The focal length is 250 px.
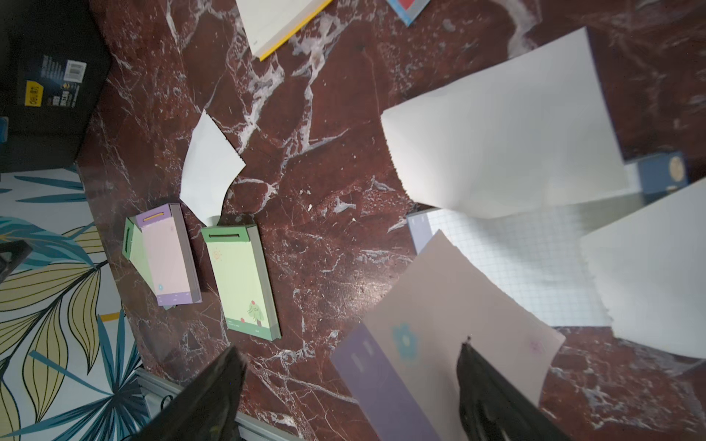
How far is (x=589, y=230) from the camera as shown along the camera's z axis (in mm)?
146

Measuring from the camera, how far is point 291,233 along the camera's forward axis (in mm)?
283

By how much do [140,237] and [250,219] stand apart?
27.5 centimetres

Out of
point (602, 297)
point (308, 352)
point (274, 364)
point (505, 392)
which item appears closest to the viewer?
point (505, 392)

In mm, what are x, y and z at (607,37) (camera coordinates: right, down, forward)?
(146, -94, 138)

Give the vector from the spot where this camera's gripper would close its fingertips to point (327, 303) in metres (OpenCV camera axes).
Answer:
(-0.023, 0.040, 0.185)

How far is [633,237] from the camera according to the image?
0.426 feet

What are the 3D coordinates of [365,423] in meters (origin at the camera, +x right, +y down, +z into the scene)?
(0.022, 0.229, 0.294)

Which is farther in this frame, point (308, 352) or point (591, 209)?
point (308, 352)

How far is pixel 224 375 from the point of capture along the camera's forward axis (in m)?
0.082

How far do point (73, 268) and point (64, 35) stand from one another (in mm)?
480

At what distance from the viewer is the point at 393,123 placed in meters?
0.185

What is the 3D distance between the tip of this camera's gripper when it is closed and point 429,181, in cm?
13.0

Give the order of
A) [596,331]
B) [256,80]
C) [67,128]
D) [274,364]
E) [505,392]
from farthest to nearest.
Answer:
[67,128]
[274,364]
[256,80]
[596,331]
[505,392]

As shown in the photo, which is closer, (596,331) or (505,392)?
(505,392)

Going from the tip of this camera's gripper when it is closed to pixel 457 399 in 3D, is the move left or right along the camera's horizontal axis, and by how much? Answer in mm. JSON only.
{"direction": "right", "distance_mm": 39}

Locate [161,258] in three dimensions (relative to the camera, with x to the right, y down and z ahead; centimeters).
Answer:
(-29.4, 6.1, 39.3)

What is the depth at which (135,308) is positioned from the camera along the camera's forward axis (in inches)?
21.99

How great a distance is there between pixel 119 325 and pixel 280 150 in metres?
0.703

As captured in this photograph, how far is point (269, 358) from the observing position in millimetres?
357

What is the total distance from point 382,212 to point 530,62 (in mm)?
139

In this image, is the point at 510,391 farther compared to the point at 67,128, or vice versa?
the point at 67,128

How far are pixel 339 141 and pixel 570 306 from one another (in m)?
0.205

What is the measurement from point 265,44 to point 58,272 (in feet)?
2.298

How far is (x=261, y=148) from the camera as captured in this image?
277 millimetres

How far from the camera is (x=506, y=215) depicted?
0.159 meters

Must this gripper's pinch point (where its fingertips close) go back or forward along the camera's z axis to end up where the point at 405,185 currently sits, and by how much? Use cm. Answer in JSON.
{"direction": "forward", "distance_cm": 9.6}
